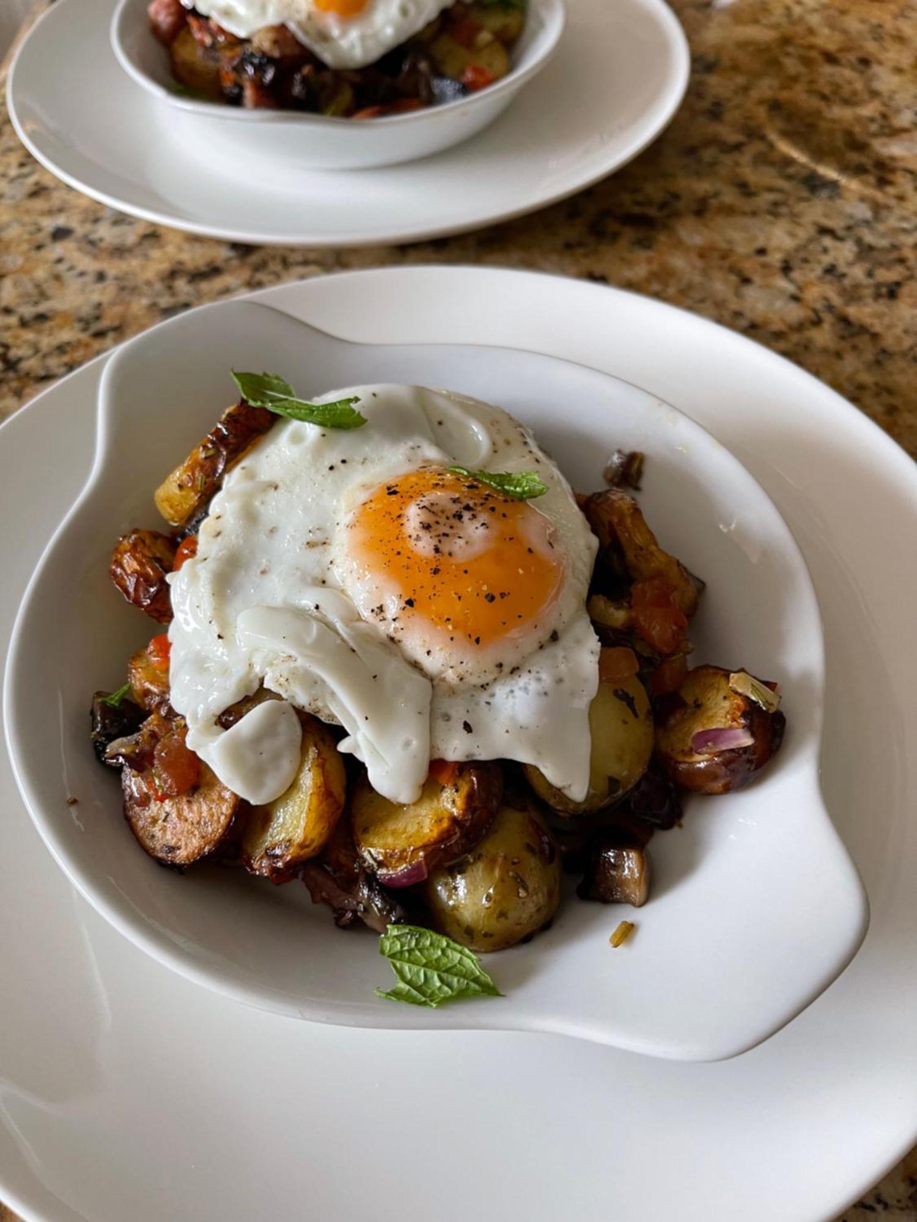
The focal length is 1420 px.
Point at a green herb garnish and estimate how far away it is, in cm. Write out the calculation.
Pixel: (296, 406)
Edge pixels: (232, 379), (364, 423)
Span in pixels = √((364 - 232)² + (423 - 379)²) = 139 px
Actual span ≈ 3.2 cm
Depth = focal length × actual span / span in pixels = 1420 × 3.2 / 139 = 32.7 cm
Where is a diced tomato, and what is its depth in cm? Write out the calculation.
Pixel: (658, 614)
Edge pixels: (645, 579), (672, 652)
Span in pixels = √((672 - 645)² + (652 - 579)²) = 78 px
Actual span ≈ 1.7 cm
Depth = focal length × actual span / span in pixels = 1420 × 1.7 / 78 = 30.9 cm
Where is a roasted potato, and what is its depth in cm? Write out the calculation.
Pixel: (298, 809)
Edge pixels: (263, 876), (334, 740)
Span in pixels = √((334 - 263)² + (876 - 740)²) = 153 px
Actual span ≈ 3.2 cm
Depth = focal length × actual span / span in pixels = 1420 × 3.2 / 153 = 29.7 cm
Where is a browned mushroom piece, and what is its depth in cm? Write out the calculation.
Pixel: (144, 570)
Edge pixels: (136, 530), (158, 622)
Span in pixels = √((158 - 136)² + (622 - 530)²) = 95 px
Actual span ≈ 2.2 cm
Depth = focal length × actual span / span in pixels = 1420 × 2.2 / 95 = 32.9 cm
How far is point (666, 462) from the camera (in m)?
0.336
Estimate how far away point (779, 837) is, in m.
0.276
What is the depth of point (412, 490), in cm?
32.2
